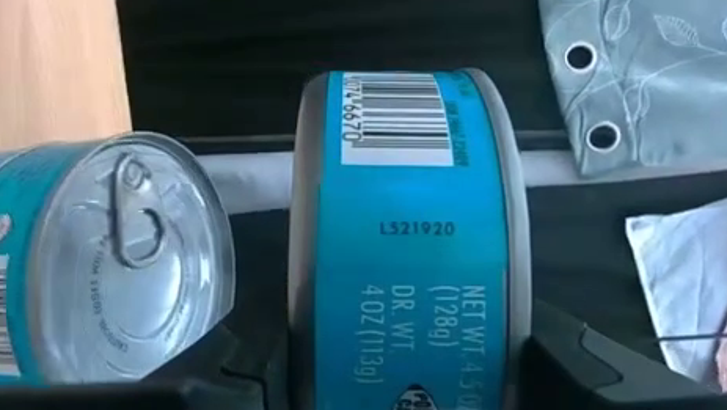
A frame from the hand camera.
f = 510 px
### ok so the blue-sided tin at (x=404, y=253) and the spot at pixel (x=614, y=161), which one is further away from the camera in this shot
The spot at pixel (x=614, y=161)

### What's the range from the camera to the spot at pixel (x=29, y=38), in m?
0.174 m

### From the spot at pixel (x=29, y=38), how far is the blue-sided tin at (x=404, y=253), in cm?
17.4 cm

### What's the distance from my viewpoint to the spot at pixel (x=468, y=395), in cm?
7.8 cm

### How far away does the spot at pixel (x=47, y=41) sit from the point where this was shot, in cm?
18.2 cm

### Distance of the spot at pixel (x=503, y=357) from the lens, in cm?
7.4 cm

